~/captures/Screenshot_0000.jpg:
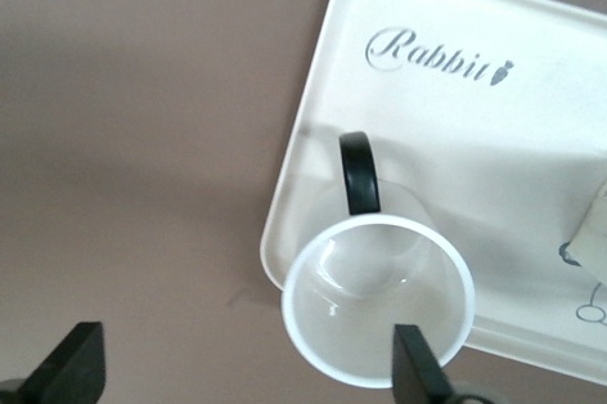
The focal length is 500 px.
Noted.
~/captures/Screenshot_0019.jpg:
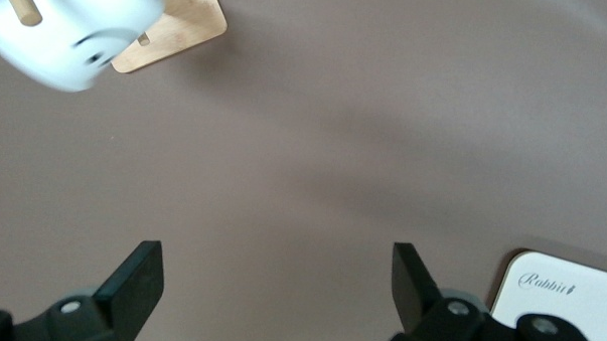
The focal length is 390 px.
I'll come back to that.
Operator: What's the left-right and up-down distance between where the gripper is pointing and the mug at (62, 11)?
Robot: 5 inches to the left, then 5 inches up
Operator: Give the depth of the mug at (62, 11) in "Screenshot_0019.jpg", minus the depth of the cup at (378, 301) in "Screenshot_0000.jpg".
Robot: -4 inches
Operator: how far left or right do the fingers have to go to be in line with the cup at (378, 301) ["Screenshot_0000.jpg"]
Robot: 3 inches to the right
